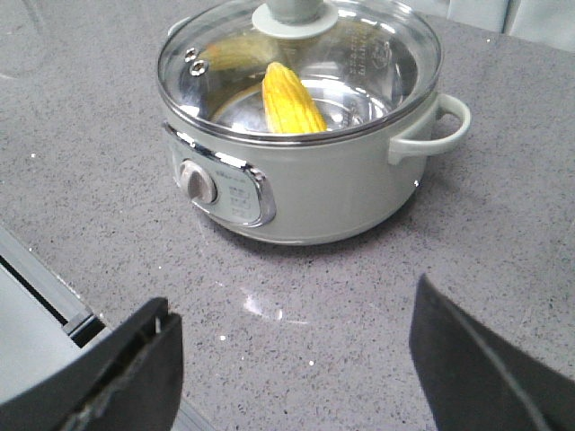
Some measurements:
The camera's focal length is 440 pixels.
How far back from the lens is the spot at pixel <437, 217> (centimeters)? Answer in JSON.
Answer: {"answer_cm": 42.7}
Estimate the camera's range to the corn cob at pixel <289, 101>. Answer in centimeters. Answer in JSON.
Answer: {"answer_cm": 41.7}
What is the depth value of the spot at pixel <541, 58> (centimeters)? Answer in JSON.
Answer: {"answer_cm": 60.1}
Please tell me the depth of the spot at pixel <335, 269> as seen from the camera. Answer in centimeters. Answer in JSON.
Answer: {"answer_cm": 39.4}
